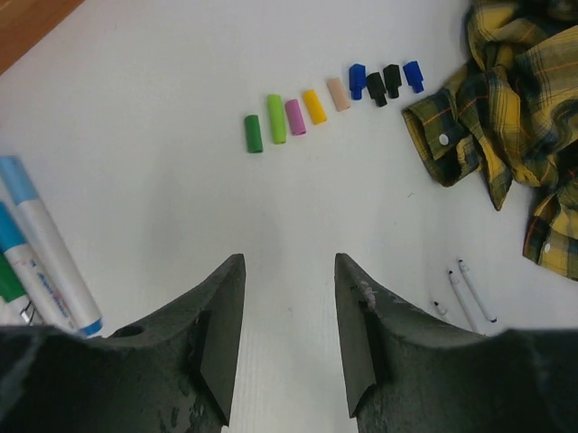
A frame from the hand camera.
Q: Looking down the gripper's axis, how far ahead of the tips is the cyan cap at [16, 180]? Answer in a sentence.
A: To be level with the cyan cap at [16, 180], the gripper must still advance 7.3 centimetres.
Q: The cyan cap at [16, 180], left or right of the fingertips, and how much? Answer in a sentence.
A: Measured left/right from the fingertips, the cyan cap at [16, 180] sits 16.7 centimetres left.
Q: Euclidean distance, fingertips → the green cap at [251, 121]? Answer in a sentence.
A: From the end effector fingertips to the green cap at [251, 121] it is 17.3 centimetres.
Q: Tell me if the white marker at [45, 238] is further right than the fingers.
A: No.
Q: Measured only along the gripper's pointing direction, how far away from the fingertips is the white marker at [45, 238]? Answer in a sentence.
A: Moving straight along its axis, the tool tip reaches the level of the white marker at [45, 238] after 4.8 centimetres.
